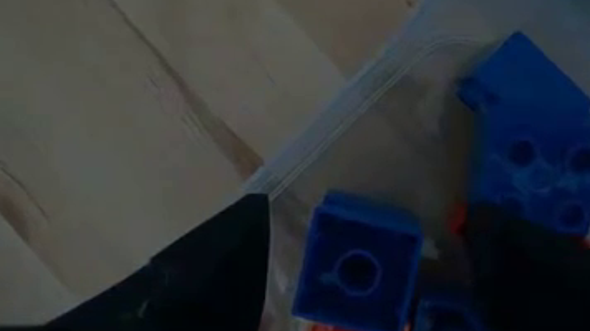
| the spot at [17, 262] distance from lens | 22.3 centimeters |
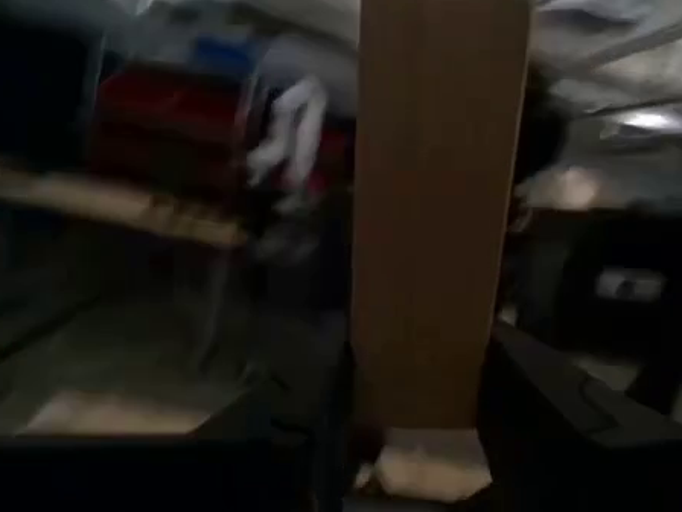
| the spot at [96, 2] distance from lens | 323.9 centimeters |
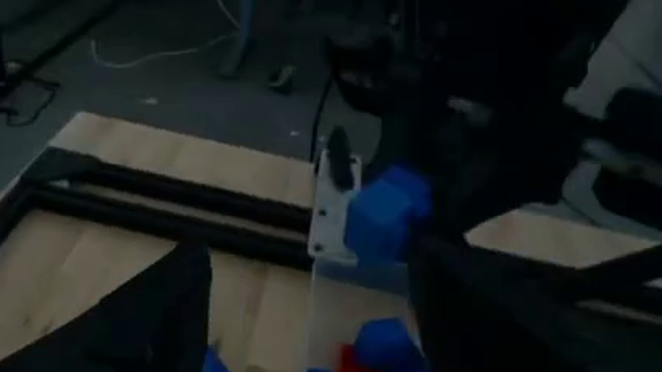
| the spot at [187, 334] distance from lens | 8.2 centimeters |
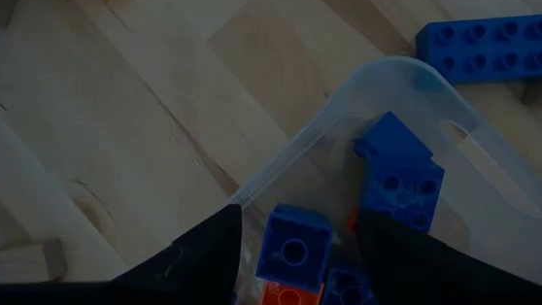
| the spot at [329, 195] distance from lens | 19.8 centimeters |
